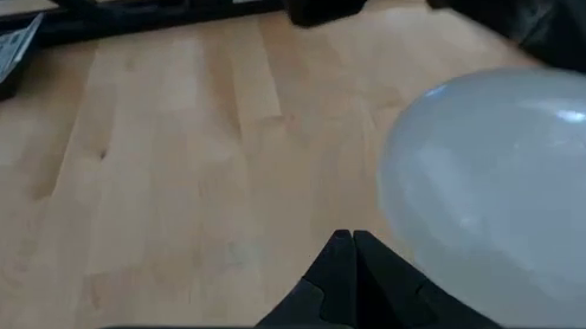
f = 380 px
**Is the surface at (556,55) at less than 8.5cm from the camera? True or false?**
False.

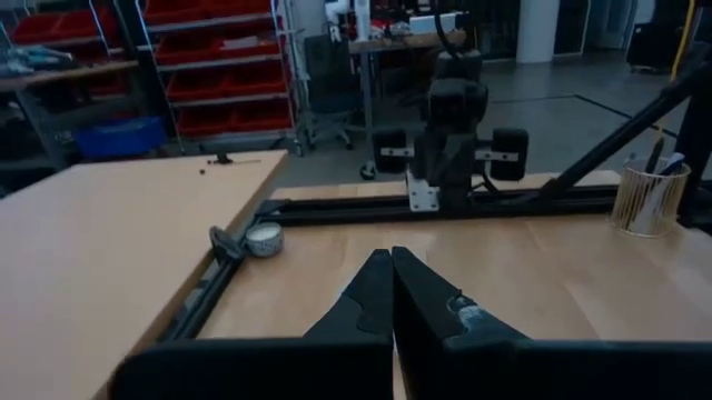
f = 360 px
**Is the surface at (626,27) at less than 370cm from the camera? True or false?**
False.

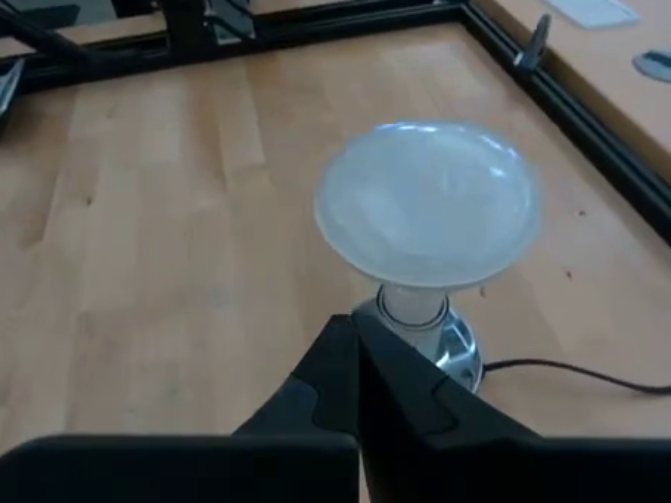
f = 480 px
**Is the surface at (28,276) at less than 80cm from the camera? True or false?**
True.

